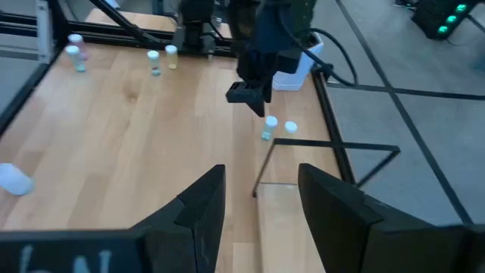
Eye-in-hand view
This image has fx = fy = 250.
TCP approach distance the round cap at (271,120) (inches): 17
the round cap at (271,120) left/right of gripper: right
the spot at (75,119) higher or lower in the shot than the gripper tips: higher
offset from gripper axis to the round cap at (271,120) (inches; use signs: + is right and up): [2, -4]
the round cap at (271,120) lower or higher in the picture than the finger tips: higher
